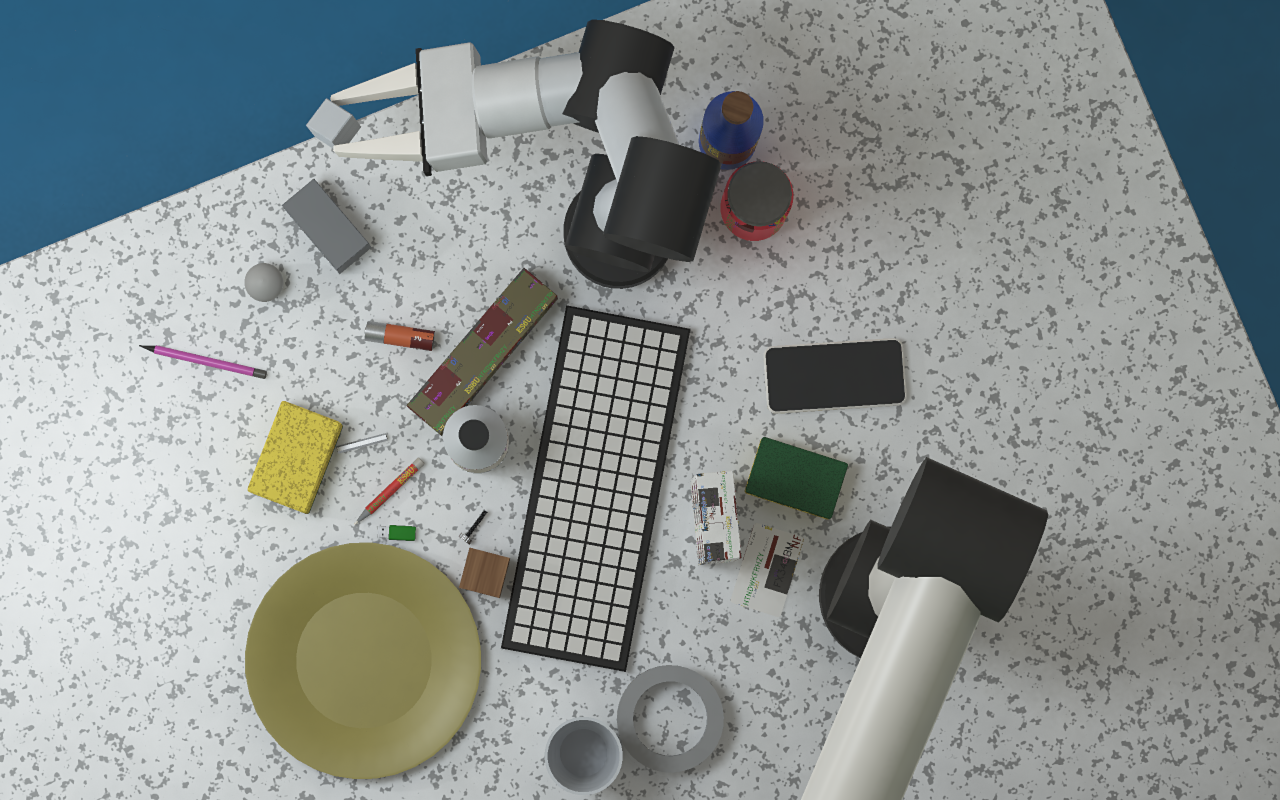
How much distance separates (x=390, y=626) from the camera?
346.5cm

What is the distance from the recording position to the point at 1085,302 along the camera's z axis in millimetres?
3505

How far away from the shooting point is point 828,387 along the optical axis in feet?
11.44

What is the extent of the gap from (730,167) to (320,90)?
81.5 cm

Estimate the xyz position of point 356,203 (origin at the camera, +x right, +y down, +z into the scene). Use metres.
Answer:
(-0.293, -0.203, 3.498)

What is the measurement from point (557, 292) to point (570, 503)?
0.720 ft

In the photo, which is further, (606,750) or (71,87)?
(71,87)

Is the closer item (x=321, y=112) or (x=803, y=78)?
(x=321, y=112)

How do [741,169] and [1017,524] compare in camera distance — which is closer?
[1017,524]

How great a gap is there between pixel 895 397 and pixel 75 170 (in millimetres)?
1175

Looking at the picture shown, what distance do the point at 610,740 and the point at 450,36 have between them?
1.09 m

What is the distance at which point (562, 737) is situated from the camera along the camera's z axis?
3.44m

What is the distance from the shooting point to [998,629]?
3480 mm

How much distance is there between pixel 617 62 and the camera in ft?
10.54

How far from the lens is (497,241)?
349.8 cm

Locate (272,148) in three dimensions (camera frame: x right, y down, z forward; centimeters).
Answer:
(-44.8, -30.6, 412.7)

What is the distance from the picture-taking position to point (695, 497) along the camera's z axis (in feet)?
11.10
